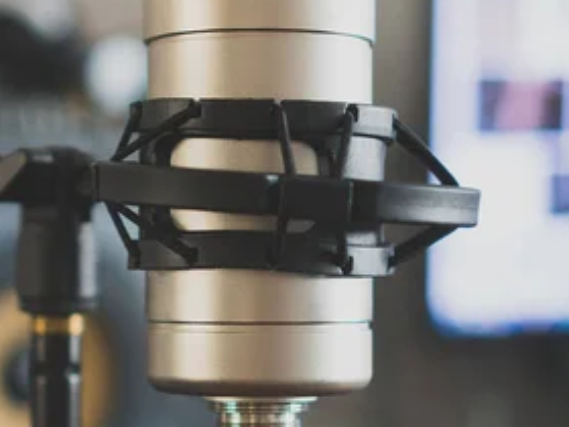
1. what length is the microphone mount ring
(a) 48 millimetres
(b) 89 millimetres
(b)
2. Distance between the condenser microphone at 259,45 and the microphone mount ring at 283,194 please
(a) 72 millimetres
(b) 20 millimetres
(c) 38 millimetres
(c)
